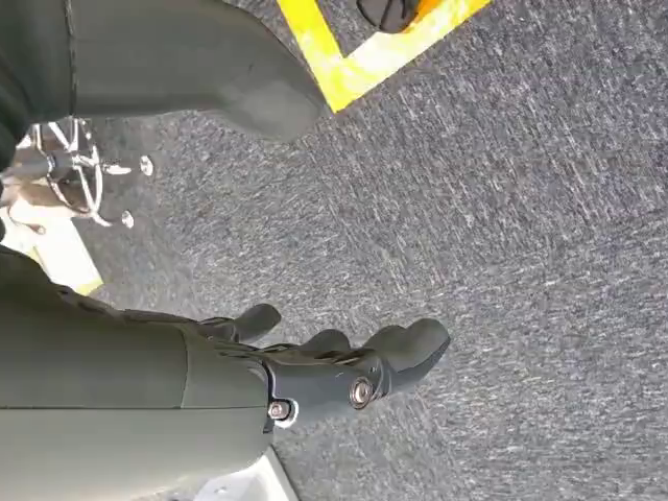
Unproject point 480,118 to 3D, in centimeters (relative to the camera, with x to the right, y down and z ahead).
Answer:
(19.6, -17.7, 61.0)

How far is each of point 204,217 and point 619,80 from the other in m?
0.799

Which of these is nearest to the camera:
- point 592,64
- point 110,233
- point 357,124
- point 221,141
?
point 592,64

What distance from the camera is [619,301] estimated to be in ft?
1.923

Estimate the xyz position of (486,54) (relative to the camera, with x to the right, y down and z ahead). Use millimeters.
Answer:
(194, -250, 579)

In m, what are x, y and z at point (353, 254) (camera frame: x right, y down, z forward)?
(0.034, 0.007, 0.808)

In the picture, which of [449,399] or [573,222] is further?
[449,399]

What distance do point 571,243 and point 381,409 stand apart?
48.9 centimetres

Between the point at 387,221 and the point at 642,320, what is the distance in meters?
0.373

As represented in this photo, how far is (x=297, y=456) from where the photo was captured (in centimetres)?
110.6

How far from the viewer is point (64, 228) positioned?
1393mm

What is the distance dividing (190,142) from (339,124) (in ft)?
1.265

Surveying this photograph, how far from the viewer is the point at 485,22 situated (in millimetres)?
568

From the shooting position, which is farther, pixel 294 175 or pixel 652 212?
pixel 294 175

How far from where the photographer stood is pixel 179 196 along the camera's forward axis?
40.86 inches

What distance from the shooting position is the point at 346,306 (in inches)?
33.74

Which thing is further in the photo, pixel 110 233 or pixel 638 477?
pixel 110 233

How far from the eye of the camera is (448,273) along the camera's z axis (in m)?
0.713

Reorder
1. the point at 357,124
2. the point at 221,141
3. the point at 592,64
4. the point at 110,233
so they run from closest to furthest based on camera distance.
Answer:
1. the point at 592,64
2. the point at 357,124
3. the point at 221,141
4. the point at 110,233

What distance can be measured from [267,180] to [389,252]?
0.917 ft

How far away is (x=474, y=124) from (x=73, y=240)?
4.213 feet

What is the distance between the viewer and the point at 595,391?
64.1cm

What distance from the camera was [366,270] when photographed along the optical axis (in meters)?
0.802
